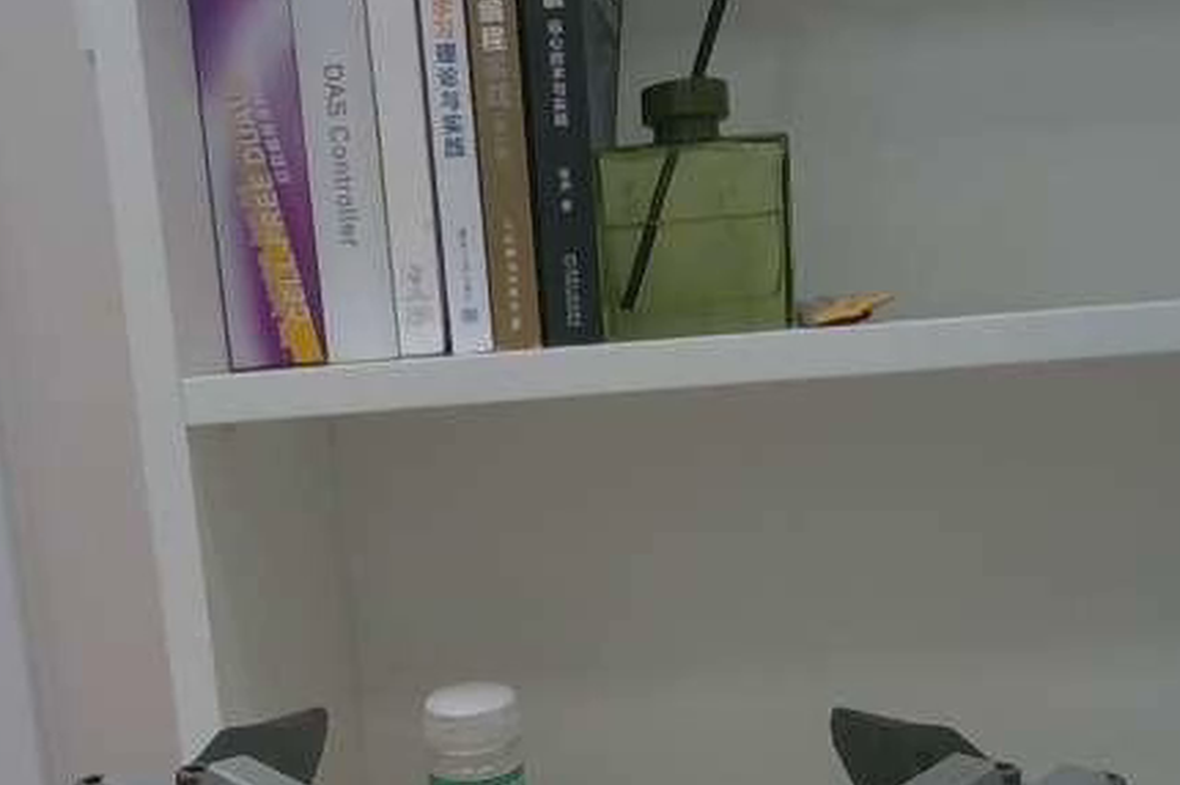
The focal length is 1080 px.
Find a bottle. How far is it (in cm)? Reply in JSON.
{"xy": [476, 715], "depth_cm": 44.4}
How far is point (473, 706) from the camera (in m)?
0.448
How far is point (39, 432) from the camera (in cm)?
67.1
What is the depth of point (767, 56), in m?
0.613
